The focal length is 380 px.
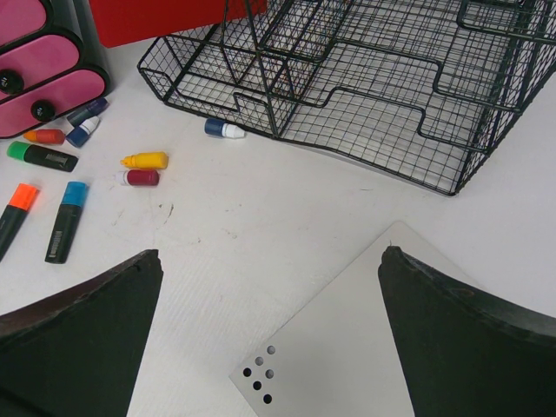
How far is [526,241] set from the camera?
0.379 metres

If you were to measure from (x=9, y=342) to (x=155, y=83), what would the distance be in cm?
54.0

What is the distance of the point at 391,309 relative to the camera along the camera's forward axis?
137 millimetres

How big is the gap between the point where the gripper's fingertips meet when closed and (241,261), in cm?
27.3

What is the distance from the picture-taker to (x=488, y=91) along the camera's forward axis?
0.456 metres

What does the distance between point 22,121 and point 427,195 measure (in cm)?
54.3

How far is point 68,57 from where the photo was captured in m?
0.475

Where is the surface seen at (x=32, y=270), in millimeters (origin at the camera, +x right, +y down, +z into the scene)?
(-302, 77, 454)

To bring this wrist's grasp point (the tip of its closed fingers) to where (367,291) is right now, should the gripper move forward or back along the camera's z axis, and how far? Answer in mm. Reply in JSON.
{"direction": "forward", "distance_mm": 229}

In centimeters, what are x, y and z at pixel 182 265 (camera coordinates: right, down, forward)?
(-11.0, 6.5, 42.6)

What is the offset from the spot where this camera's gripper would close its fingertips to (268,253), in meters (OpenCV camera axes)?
(-0.008, 0.031, 0.267)

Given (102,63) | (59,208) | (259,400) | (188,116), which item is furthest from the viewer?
(102,63)

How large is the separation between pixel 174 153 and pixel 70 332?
1.420ft

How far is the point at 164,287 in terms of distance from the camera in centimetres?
41.9

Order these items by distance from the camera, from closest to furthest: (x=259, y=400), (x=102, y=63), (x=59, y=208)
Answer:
(x=259, y=400), (x=59, y=208), (x=102, y=63)

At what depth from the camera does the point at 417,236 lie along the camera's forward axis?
0.396 meters

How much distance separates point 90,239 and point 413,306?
440 mm

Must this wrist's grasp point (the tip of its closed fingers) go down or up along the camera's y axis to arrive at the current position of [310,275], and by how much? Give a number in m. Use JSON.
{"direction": "down", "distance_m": 0.052}

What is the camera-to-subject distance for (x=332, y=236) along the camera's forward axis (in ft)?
1.353

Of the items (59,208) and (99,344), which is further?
(59,208)

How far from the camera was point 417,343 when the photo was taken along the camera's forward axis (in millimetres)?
112

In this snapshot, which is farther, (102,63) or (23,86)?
(102,63)

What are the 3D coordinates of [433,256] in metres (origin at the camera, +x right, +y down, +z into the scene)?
(0.159, 0.050, 0.385)

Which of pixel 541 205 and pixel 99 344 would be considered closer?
pixel 99 344

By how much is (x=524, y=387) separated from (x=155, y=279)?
0.381 ft

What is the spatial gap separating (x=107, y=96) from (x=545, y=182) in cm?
57.7

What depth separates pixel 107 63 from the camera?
58.0cm
